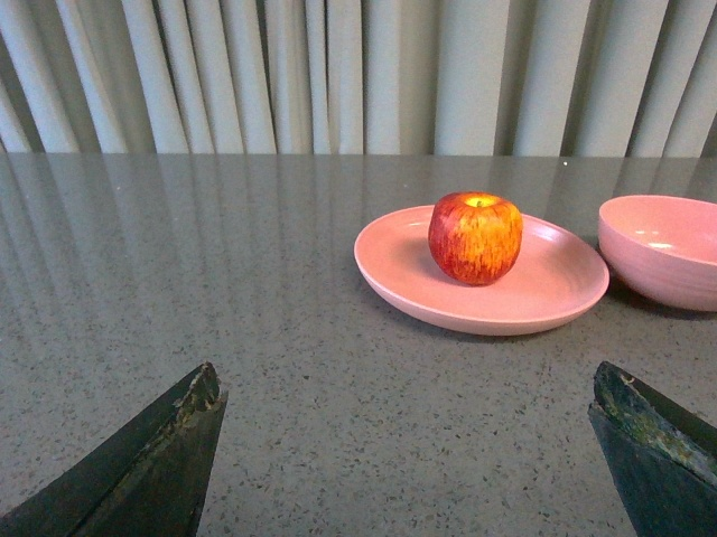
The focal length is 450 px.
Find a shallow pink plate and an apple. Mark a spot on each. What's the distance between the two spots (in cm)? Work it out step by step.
Shallow pink plate: pixel (558, 279), depth ≈ 35.6 cm
Apple: pixel (476, 226), depth ≈ 31.8 cm
Offset in the image plane ≈ 8.5 cm
Depth offset = 35.6 - 31.8 = 3.8 cm
Total distance = sqrt(offset in the image plane^2 + depth offset^2) = sqrt(8.5^2 + 3.8^2) = 9.3 cm
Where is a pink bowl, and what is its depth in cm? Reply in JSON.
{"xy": [648, 260], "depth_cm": 30.4}
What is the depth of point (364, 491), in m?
0.20
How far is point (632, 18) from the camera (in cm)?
60.6
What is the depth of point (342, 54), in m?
0.63
